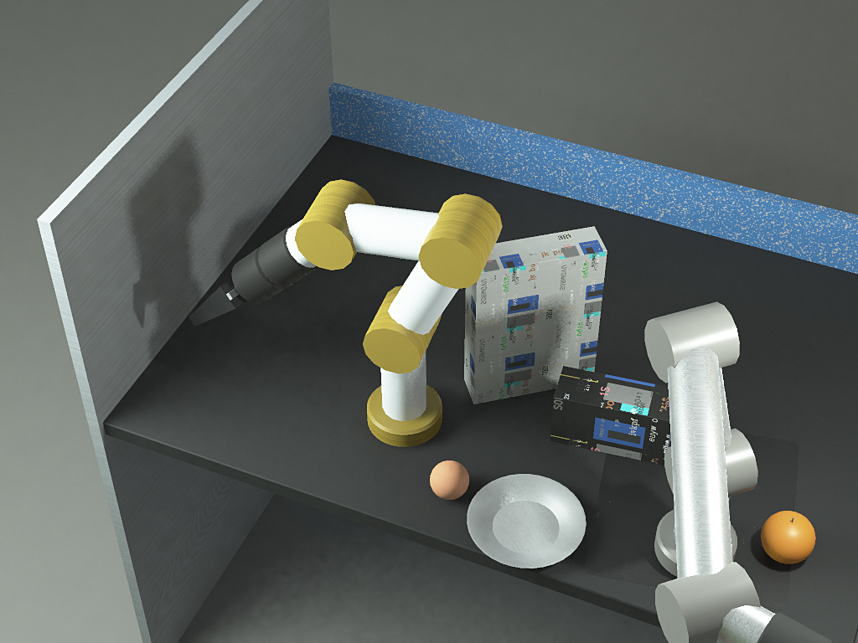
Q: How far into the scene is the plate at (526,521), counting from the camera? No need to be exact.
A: About 2.1m
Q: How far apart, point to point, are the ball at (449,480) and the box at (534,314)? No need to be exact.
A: About 0.3m
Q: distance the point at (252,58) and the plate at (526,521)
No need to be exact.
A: About 0.9m
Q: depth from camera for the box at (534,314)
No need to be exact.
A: About 2.2m
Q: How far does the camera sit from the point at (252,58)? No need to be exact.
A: About 2.4m
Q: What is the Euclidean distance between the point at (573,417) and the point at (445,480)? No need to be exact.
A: About 0.2m
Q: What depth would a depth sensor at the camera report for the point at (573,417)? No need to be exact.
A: About 2.2m
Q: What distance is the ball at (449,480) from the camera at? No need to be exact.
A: About 2.1m
